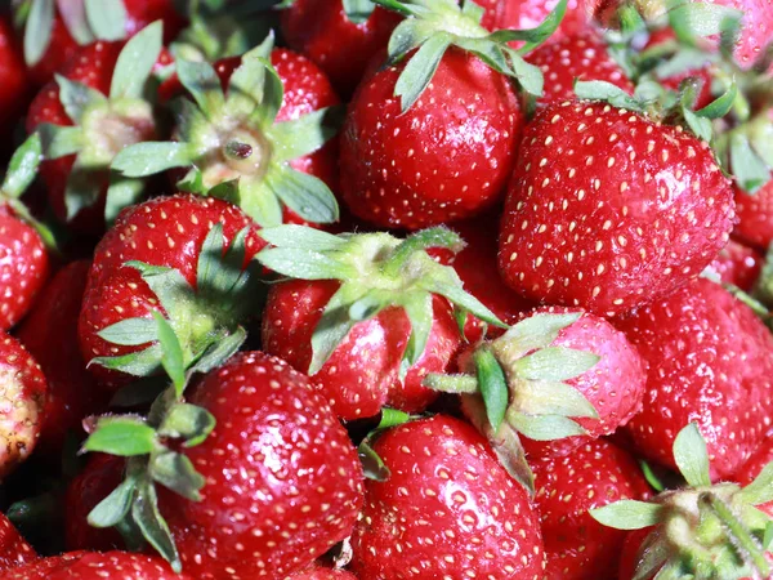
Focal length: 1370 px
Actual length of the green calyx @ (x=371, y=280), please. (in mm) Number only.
34
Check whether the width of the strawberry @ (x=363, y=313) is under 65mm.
Yep
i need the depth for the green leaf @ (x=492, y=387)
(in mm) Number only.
185
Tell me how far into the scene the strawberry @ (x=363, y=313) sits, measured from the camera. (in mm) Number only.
176
